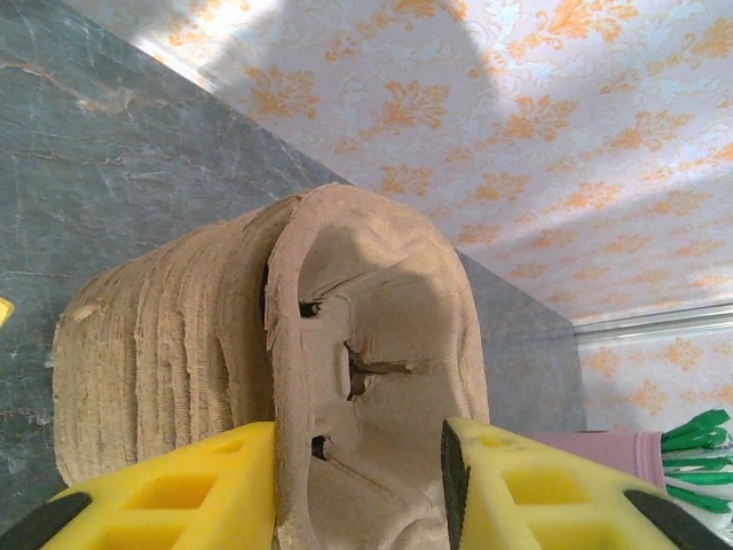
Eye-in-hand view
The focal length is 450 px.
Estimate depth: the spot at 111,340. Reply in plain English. The camera sees the spot at 111,340 at a depth of 13.6cm.
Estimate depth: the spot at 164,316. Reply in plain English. The camera sees the spot at 164,316 at a depth of 11.8cm.
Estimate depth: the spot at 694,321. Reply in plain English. The camera sees the spot at 694,321 at a depth of 76.1cm.
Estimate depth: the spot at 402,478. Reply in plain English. The camera sees the spot at 402,478 at a depth of 15.0cm.
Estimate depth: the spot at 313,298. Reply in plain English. The camera sees the spot at 313,298 at a depth of 16.0cm.
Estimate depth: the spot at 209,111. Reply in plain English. The camera sees the spot at 209,111 at a depth of 30.5cm.
